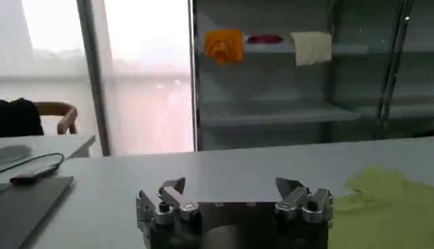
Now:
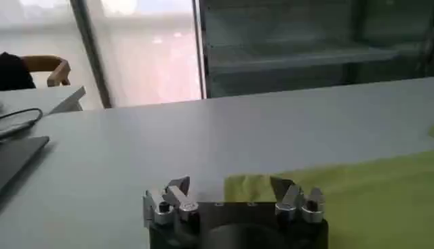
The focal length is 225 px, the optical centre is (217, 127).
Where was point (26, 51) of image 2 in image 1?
[39, 98]
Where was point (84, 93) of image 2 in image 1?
[94, 141]
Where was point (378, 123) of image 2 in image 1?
[319, 176]
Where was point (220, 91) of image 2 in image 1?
[211, 140]
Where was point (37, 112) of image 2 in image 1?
[60, 156]
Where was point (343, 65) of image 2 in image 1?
[320, 122]
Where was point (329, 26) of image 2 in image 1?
[306, 89]
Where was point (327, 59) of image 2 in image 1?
[303, 118]
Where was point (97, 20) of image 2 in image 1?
[106, 73]
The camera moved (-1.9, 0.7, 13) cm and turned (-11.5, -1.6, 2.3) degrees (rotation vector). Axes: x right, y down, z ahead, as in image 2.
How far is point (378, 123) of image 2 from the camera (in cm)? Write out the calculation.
Match in image 1: (319, 176)
Lens distortion: small
With the camera's turn undone = (319, 176) rotated by (11.5, 1.6, -2.3) degrees = (325, 126)
Shift in x = 325 - 378 = -53 px
Pixels from centre = 325 - 217 = 108 px
Depth = (focal length * move right - pixels from centre * move ahead) / shift = (225 * (-1.9) - 108 * 13) / (-53) = (-427.5 - 1404) / (-53) = -1831.5 / (-53) = 34.6 cm
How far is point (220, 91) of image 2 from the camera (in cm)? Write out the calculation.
Match in image 1: (211, 140)
Lens distortion: small
With the camera's turn undone = (211, 140) rotated by (11.5, 1.6, -2.3) degrees = (217, 95)
Shift in y = 95 - 91 = 4 px, too small to triangulate
Depth by eye ≈ 138.5 cm
